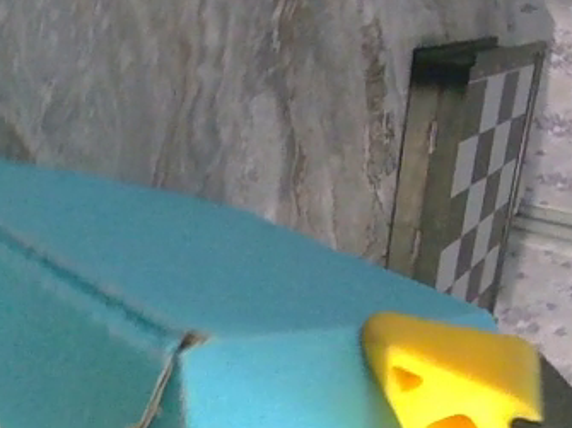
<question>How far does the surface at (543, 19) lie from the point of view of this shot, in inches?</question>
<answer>25.0in.</answer>
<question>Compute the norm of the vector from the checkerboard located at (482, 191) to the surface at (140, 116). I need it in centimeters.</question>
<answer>35.6cm.</answer>
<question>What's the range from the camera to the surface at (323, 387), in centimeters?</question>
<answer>13.1cm.</answer>
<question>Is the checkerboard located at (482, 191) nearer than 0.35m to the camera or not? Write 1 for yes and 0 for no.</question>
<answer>0</answer>
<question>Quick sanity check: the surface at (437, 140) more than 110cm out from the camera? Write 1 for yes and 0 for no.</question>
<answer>0</answer>
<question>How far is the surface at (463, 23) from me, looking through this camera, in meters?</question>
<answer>0.543m.</answer>
